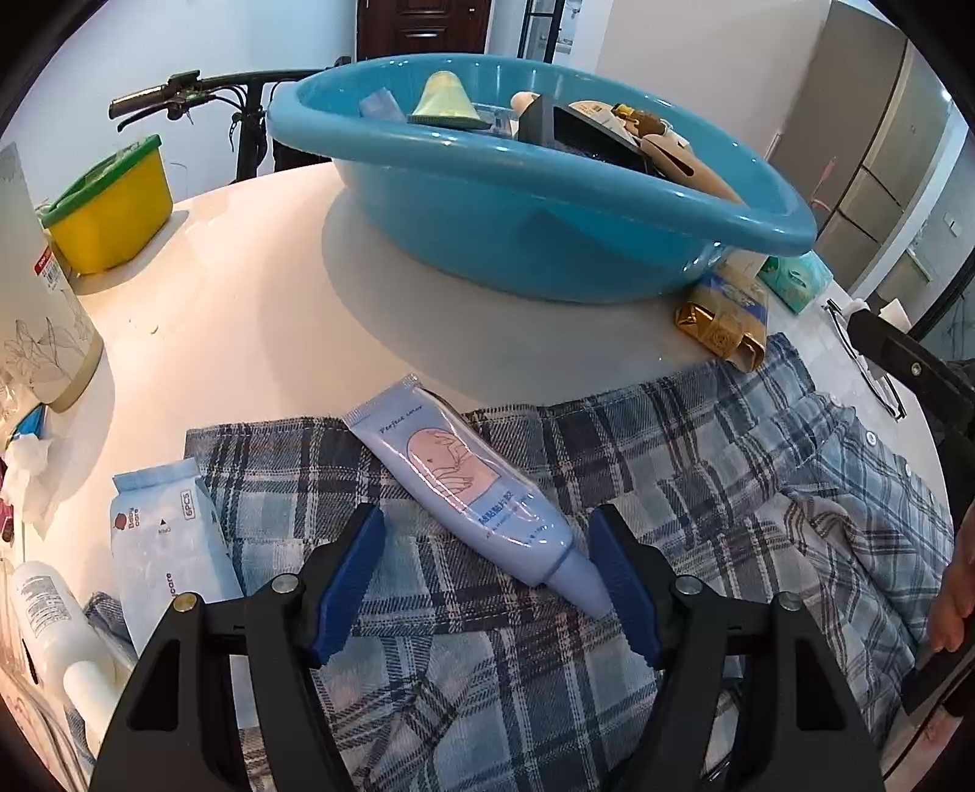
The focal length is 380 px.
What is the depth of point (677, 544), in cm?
12.9
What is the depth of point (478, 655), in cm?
10.3
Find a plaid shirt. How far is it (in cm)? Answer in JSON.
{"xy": [468, 677], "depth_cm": 9.7}
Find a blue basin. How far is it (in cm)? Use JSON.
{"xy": [509, 215], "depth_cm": 12.1}
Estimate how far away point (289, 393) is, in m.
0.147
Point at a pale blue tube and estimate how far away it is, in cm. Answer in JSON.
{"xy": [434, 455], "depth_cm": 12.5}
